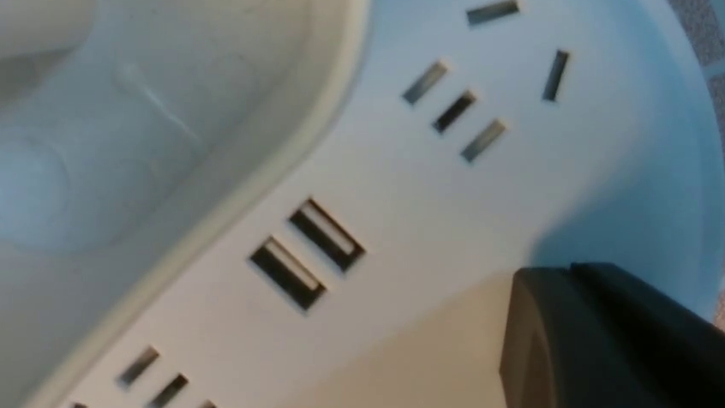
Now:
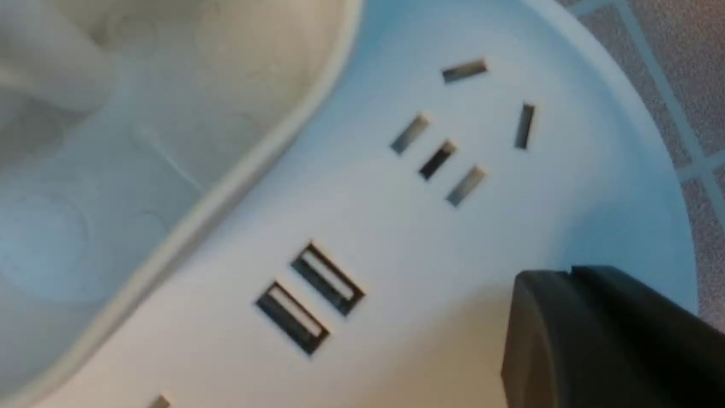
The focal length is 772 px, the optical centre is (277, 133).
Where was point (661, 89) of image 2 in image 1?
out of view
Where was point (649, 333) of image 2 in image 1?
on the gripper
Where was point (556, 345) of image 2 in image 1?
on the gripper
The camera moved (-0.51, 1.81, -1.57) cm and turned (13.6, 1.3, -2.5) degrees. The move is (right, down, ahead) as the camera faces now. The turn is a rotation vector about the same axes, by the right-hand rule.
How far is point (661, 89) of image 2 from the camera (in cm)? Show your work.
In image 1: out of view, so can't triangulate
Estimated depth ≈ 16.7 cm
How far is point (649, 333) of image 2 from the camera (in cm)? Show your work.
In image 1: it moves with the camera, so can't triangulate
Estimated depth ≈ 9.7 cm
